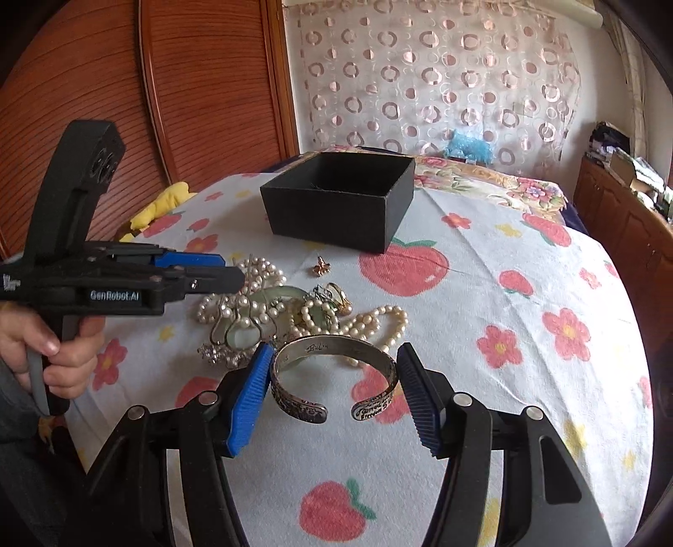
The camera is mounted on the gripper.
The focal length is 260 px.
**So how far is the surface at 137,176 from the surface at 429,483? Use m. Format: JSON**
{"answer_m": 1.046}

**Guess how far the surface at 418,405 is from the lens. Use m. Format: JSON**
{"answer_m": 0.084}

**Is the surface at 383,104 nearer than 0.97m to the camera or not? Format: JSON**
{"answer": false}

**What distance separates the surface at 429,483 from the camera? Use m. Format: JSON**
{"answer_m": 0.095}

